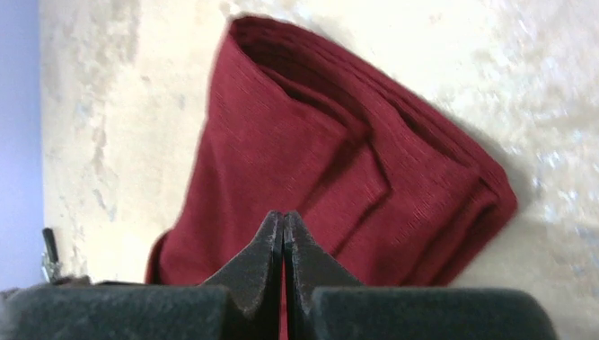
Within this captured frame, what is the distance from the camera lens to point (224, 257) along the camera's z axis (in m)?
0.24

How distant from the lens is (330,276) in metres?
0.09

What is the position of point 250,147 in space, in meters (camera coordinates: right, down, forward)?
(-0.025, -0.011, 0.197)

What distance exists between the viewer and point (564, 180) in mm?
126

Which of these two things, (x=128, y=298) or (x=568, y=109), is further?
(x=568, y=109)

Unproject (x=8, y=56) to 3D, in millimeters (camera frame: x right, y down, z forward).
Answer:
(-476, -186, 620)

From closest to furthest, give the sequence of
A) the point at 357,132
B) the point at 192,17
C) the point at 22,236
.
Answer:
the point at 357,132 < the point at 192,17 < the point at 22,236

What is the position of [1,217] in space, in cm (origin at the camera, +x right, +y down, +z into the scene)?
(-50.7, 8.0, 63.9)

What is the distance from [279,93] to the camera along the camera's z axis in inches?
7.13

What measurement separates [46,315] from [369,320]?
1.08 inches

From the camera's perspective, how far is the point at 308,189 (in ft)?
0.62

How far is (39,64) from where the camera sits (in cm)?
62.8

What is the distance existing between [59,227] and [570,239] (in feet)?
2.10

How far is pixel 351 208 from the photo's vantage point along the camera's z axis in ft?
0.58

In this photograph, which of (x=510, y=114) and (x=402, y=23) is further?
(x=402, y=23)

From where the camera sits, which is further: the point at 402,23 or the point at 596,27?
the point at 402,23

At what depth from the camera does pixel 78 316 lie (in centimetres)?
3.2

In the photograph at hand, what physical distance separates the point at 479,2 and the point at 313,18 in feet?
0.27

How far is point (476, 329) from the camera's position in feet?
0.11

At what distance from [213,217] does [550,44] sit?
186mm

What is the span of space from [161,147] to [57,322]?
1.012ft

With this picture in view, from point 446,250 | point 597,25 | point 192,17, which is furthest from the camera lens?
point 192,17

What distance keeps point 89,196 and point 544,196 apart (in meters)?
0.48
